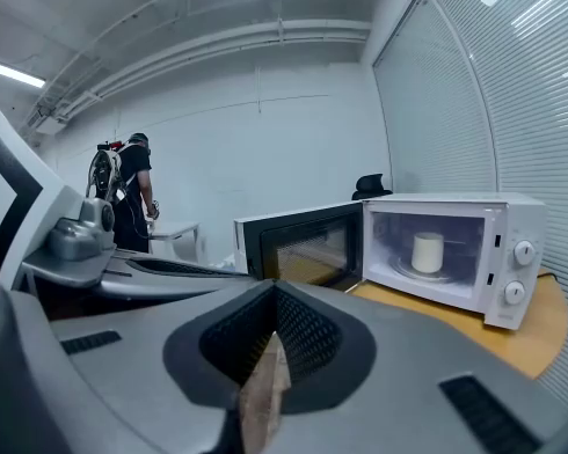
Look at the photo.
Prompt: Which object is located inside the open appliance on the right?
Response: A white cylindrical object resembling a cup is inside the open appliance.

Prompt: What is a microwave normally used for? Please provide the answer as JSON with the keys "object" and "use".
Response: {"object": "microwave", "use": "heating food and drinks"}

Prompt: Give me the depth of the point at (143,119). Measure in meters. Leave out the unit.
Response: 1.93

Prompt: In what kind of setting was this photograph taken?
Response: The photograph was taken indoors, in a room with white walls and exposed pipes along the ceiling.

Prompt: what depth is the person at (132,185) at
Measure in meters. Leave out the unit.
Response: 1.15

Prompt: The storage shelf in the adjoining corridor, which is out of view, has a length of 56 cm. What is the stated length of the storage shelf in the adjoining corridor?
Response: The stated length of the storage shelf is 56 cm.

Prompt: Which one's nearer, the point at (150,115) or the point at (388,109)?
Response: point at (388,109)

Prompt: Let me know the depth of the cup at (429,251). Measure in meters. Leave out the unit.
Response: 0.40

